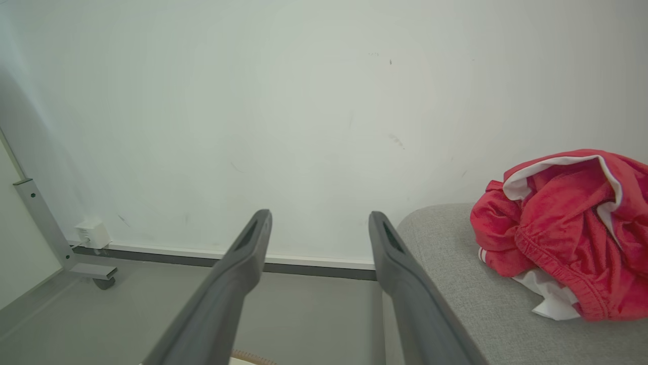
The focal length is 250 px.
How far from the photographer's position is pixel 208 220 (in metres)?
0.778

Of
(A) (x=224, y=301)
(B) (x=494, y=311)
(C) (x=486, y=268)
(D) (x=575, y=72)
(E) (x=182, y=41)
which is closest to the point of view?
(A) (x=224, y=301)

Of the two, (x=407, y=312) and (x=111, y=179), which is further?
(x=111, y=179)

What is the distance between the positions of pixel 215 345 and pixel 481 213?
0.332 metres

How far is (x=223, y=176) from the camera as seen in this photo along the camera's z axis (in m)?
0.695

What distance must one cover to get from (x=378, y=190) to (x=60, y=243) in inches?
38.80

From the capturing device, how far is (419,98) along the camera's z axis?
0.523 m

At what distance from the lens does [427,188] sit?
609 millimetres

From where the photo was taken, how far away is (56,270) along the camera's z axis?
74.7 cm

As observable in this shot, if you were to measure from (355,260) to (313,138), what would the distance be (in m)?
0.379

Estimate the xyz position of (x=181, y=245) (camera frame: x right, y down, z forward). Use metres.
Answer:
(-0.484, 0.146, 0.846)

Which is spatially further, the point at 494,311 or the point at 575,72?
the point at 575,72

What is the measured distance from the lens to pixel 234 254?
84 millimetres

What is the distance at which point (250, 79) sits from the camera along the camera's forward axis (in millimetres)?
568

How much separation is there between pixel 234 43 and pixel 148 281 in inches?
30.80

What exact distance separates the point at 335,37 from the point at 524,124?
43.6cm

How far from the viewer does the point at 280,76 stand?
55.4 centimetres

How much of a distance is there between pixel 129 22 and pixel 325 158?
0.561m

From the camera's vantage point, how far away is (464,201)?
604mm

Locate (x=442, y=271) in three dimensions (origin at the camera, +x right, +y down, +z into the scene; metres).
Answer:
(0.160, 0.092, 0.327)

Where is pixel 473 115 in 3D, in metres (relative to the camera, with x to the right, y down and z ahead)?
(0.321, -0.186, 0.518)

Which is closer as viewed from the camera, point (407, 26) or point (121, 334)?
point (407, 26)

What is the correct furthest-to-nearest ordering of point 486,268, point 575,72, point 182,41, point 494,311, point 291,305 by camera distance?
point 291,305, point 182,41, point 575,72, point 486,268, point 494,311
